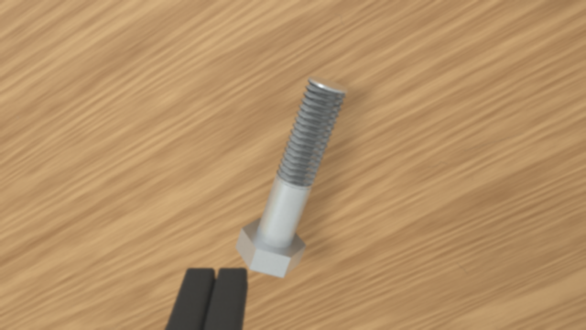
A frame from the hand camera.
EE-frame vertical error point 107,34 (cm; count up as positive)	+5.0
lateral correction for the bolt seen at 293,183	right
forward gripper travel left to the bolt seen at 293,183 (cm)	9.7
fingertips to point 582,300 (cm)	26.2
lateral gap from the gripper to point 107,34 (cm; use signs: + is left)	+6.6
